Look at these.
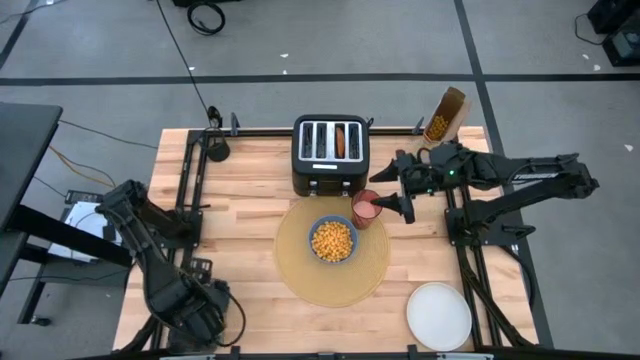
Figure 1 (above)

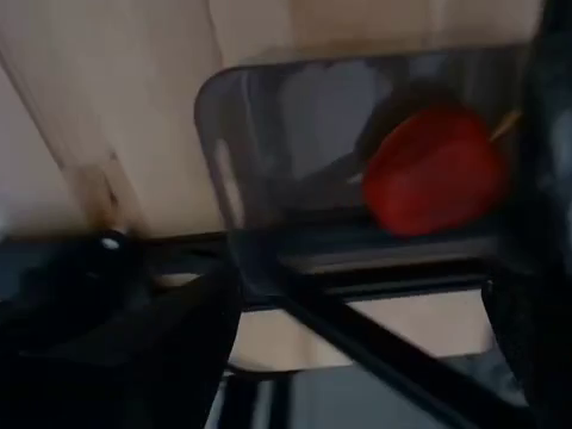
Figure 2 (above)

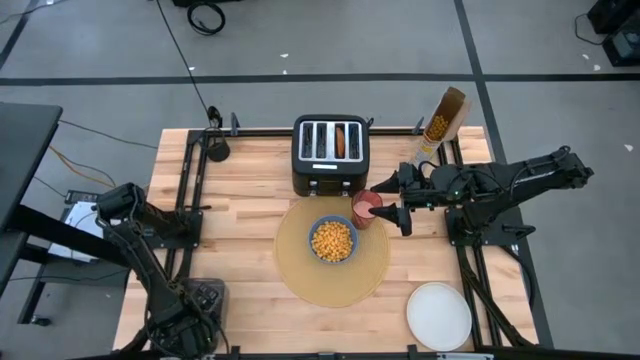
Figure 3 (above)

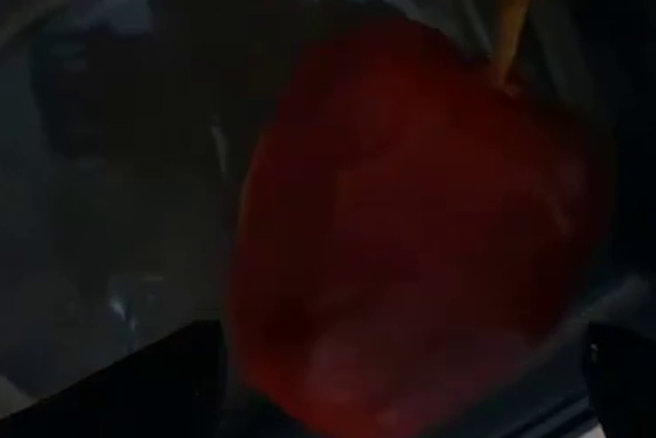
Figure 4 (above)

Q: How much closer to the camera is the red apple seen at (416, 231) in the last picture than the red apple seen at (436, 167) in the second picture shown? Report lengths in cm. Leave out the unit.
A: 12.1
